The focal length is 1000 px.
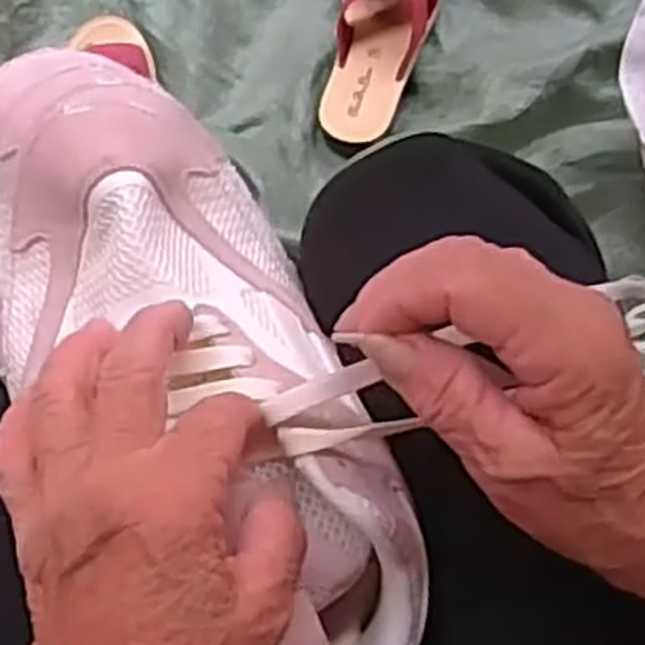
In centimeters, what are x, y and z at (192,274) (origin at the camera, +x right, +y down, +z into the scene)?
(-4.7, -1.7, 36.0)

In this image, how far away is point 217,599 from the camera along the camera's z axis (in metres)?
0.274

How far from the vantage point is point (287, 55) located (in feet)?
2.971

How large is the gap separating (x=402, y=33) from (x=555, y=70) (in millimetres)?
147

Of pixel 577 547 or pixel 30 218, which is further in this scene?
pixel 30 218

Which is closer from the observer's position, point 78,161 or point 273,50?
point 78,161

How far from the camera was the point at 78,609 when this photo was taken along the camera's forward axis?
276mm

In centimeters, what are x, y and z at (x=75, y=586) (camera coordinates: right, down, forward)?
(-6.9, 7.4, 27.8)

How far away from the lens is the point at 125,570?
27.1 cm

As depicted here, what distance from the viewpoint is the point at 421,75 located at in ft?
2.918

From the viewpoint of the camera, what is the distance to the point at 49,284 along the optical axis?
38.2 centimetres

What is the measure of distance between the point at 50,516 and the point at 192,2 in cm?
69.9

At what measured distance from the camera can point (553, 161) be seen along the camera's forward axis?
0.854 m

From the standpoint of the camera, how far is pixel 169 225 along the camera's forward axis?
364 millimetres

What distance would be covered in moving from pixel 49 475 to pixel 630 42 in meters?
0.632

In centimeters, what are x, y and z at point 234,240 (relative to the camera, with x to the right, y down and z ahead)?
(-3.4, -3.2, 38.8)

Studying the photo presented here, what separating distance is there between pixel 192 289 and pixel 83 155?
62mm

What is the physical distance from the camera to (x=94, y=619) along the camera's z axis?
27.2 centimetres

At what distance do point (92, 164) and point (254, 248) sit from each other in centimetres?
7.4

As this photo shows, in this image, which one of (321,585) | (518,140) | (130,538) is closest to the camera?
(130,538)

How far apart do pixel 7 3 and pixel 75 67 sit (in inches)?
20.54

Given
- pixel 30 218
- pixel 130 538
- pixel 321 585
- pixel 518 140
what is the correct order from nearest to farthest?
pixel 130 538, pixel 321 585, pixel 30 218, pixel 518 140

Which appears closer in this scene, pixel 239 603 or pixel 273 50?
pixel 239 603
